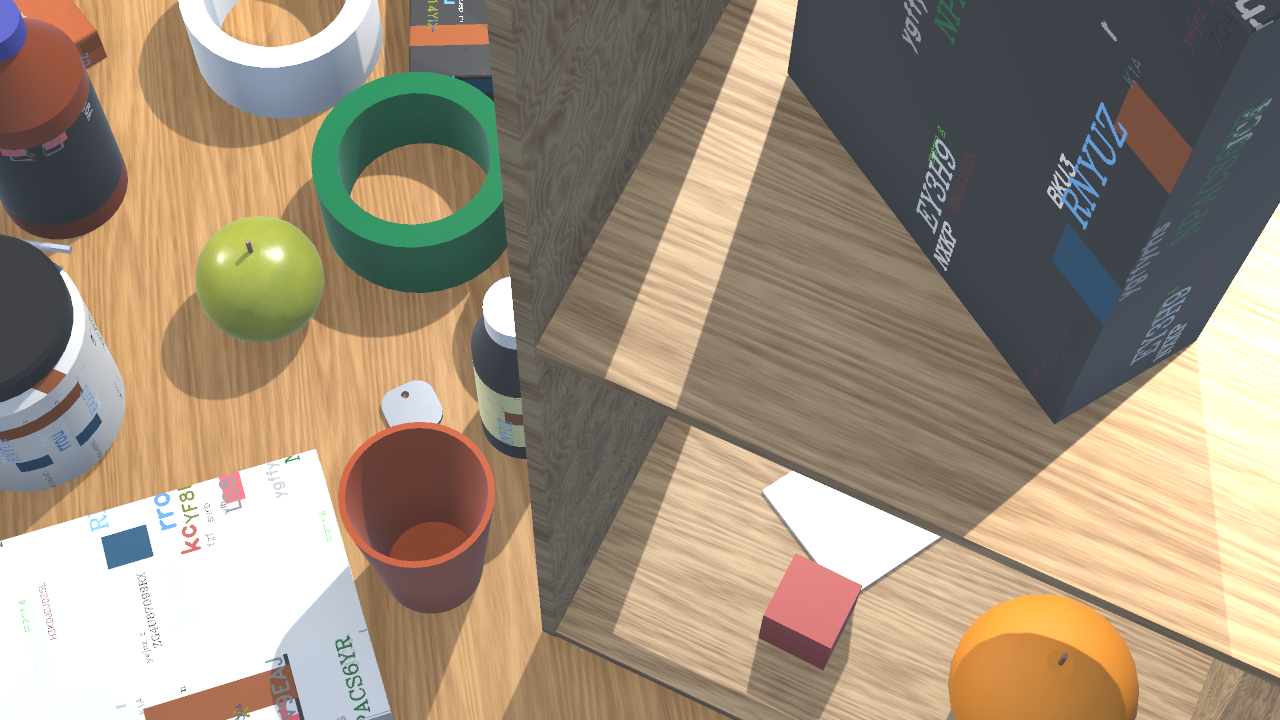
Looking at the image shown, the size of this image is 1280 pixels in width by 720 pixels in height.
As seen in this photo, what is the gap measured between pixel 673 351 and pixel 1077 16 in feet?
0.648

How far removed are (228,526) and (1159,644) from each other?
1.444 feet

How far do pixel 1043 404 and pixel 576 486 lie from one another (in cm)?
24.4

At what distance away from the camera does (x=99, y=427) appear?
0.955 metres

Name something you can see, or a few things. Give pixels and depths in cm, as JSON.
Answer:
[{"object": "key", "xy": [413, 405], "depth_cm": 99.1}]

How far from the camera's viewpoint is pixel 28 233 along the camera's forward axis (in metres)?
1.033

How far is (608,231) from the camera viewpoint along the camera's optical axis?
2.241ft

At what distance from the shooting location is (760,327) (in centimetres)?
66.8

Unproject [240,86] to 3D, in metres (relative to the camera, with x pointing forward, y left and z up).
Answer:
(1.043, 0.207, 0.142)

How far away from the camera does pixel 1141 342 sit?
2.064ft

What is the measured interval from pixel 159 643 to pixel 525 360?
33.3cm

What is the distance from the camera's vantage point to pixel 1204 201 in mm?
542

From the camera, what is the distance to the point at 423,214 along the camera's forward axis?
1041mm

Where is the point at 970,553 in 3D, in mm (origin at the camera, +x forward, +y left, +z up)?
(958, -157, -92)

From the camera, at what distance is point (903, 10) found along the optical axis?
23.83 inches

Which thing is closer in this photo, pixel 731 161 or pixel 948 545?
pixel 731 161

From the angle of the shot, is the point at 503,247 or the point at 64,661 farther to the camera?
the point at 503,247

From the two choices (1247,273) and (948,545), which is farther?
(948,545)
